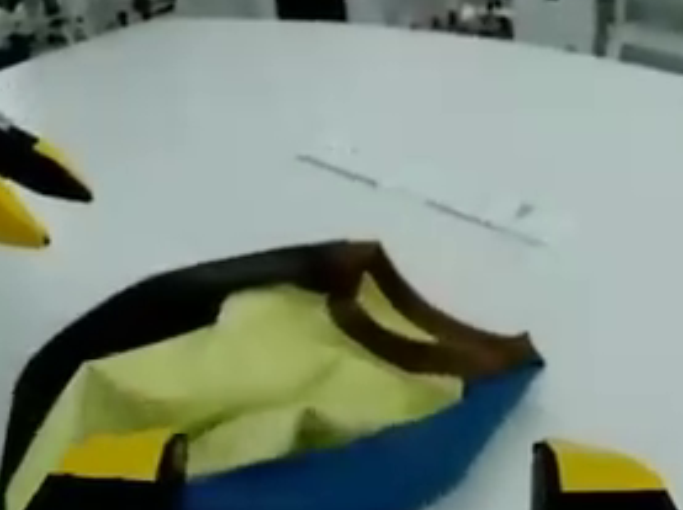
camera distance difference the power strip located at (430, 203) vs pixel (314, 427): 23.7 cm
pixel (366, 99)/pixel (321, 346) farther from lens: pixel (366, 99)
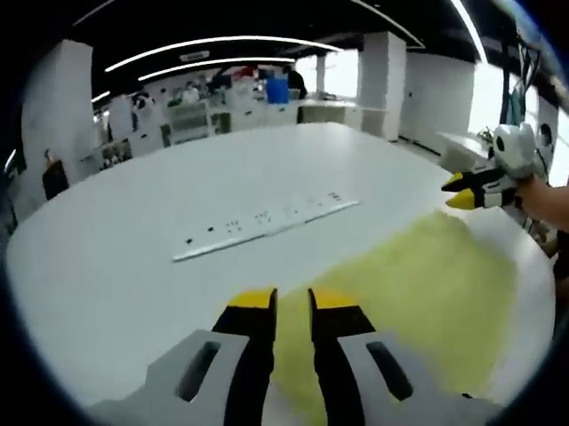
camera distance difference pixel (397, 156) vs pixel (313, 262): 31.2 cm
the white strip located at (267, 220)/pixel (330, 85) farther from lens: pixel (330, 85)
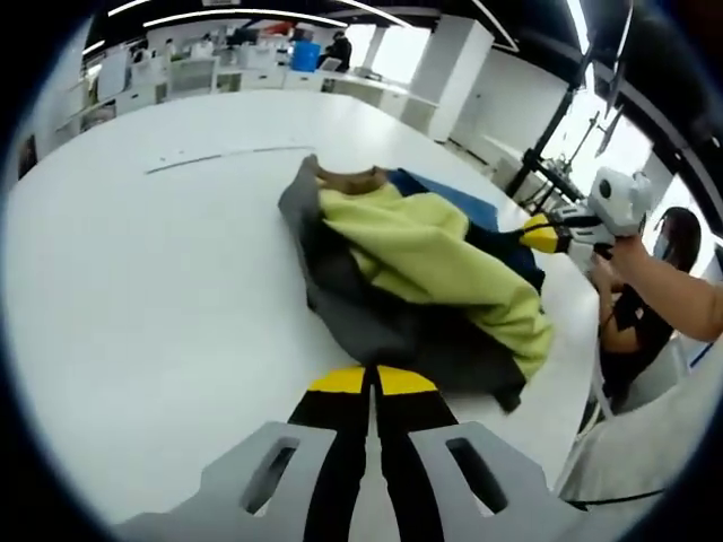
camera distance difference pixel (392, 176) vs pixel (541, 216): 8.2 cm
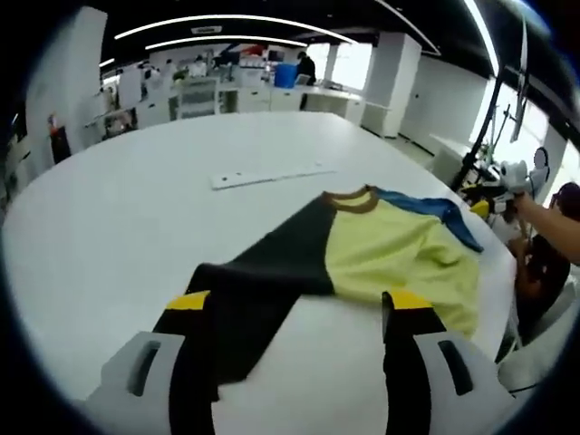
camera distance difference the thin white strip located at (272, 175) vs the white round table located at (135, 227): 16.4 cm
